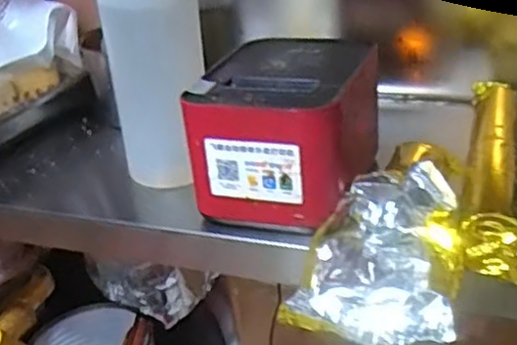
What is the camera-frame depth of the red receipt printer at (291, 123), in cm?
53.9
